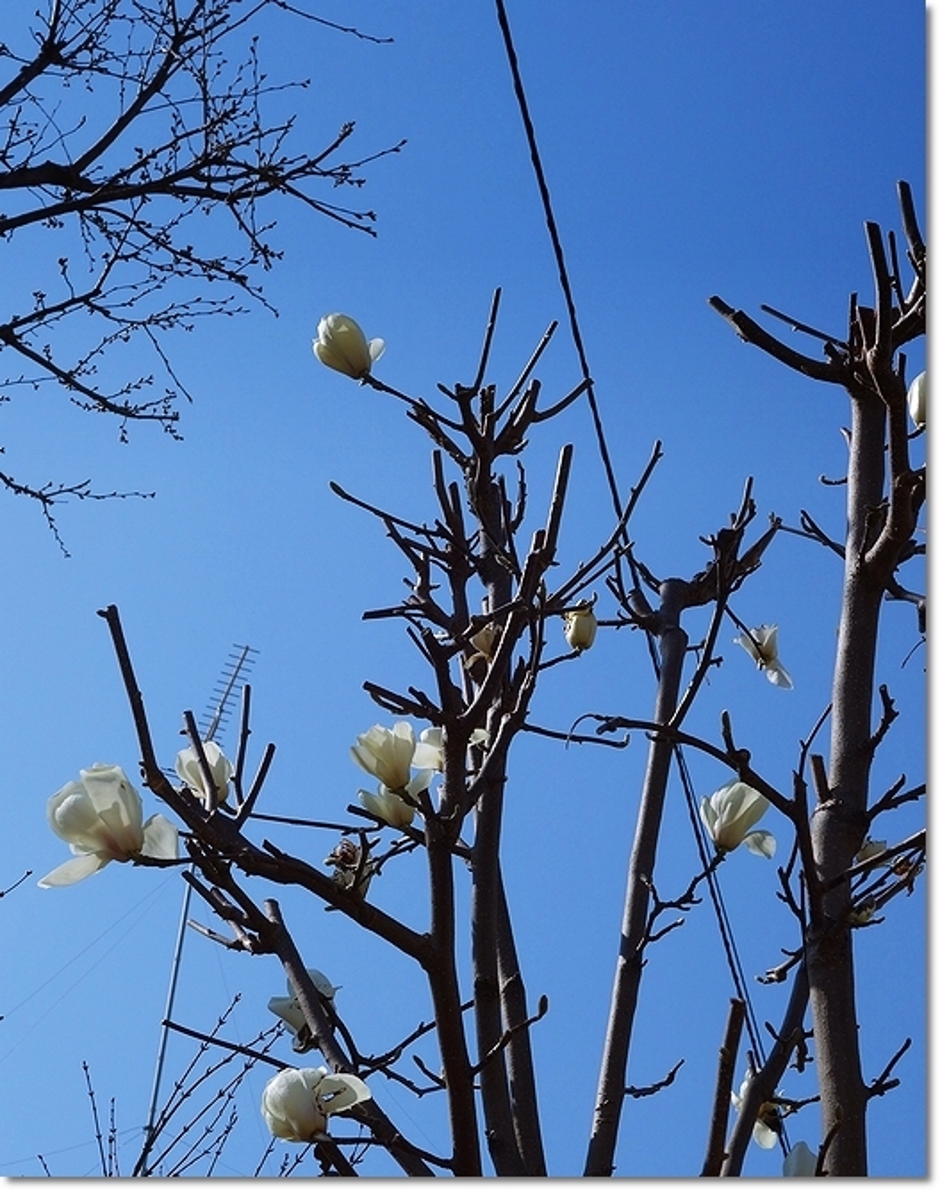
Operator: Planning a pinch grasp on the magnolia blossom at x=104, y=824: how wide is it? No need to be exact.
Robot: About 12 centimeters
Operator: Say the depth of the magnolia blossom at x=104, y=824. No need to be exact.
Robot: About 184 centimeters
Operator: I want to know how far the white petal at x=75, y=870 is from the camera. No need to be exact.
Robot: About 188 centimeters
